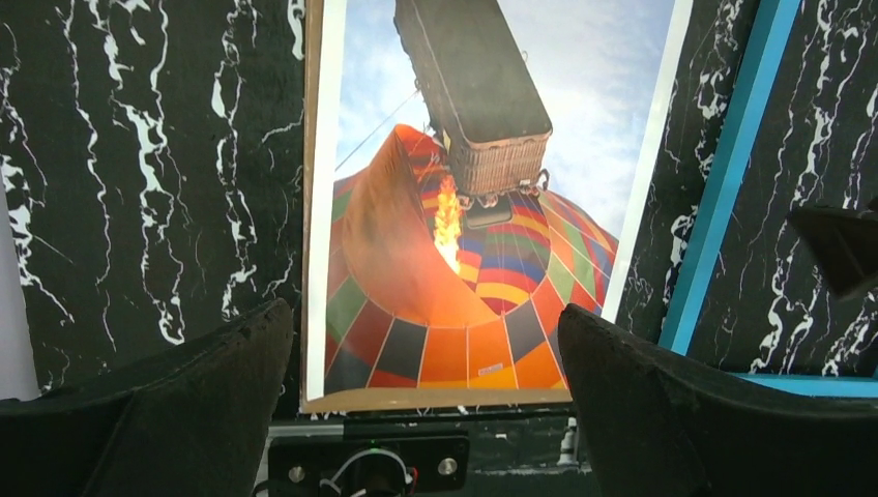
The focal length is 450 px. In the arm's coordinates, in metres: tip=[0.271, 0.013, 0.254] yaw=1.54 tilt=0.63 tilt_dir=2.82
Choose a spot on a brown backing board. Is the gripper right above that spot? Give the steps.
Brown backing board: at (435, 398)
Going straight down, the gripper lands at: (370, 197)
Gap right in the picture ~ 0.057 m
Gap up in the picture ~ -0.197 m
Picture right, in the arm's axes = (cos(yaw), sin(yaw)) = (cos(1.54), sin(1.54)) = (0.031, 1.000)
Picture up, in the arm's axes = (-sin(yaw), cos(yaw)) = (-1.000, 0.031)
Move = gap right * picture right + gap up * picture up = 0.057 * (0.031, 1.000) + (-0.197) * (-1.000, 0.031) = (0.199, 0.051) m
Target = tip + move = (0.271, 0.013) + (0.199, 0.051) = (0.470, 0.064) m
Length of the move = sqrt(0.199**2 + 0.051**2) = 0.205 m
Lined up (within 0.02 m)? 0.205 >= 0.02, so no
